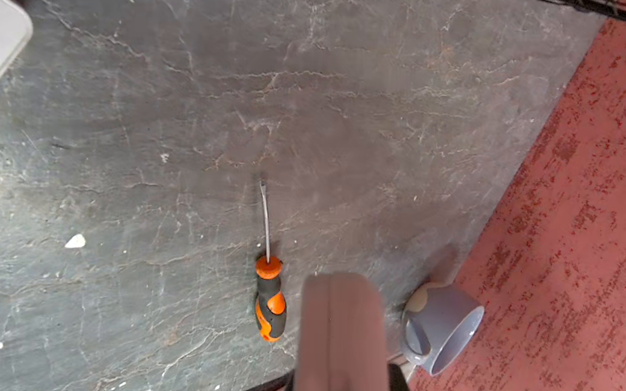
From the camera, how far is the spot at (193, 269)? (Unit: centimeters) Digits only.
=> 28.8
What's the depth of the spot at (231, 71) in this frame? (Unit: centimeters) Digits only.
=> 22.5
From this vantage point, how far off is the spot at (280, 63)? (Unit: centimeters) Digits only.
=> 24.2
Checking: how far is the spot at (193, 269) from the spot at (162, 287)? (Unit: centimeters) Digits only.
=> 2.2
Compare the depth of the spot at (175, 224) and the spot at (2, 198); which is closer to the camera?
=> spot at (2, 198)
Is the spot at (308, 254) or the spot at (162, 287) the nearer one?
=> spot at (162, 287)
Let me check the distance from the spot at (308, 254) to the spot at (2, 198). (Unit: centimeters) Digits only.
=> 22.7
